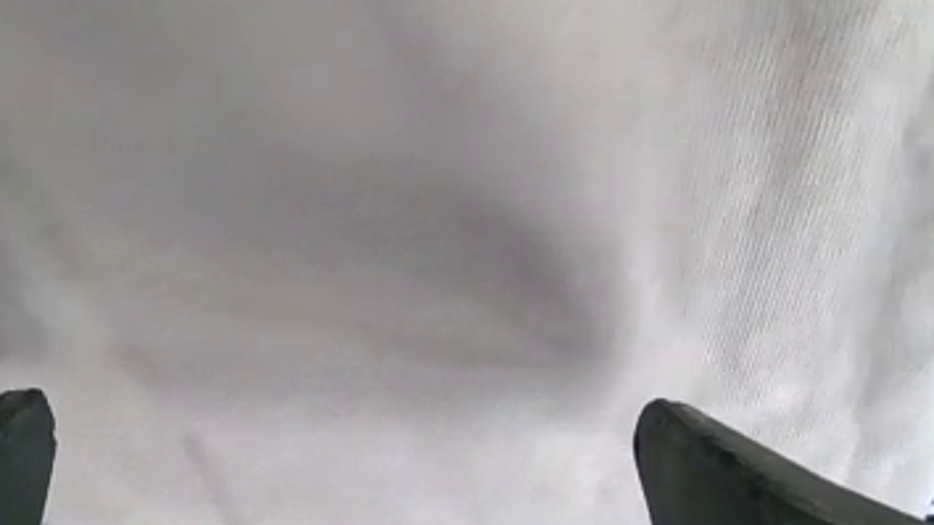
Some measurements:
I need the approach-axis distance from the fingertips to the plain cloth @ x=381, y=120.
About 15 millimeters along the axis.
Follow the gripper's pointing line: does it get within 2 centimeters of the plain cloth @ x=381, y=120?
No
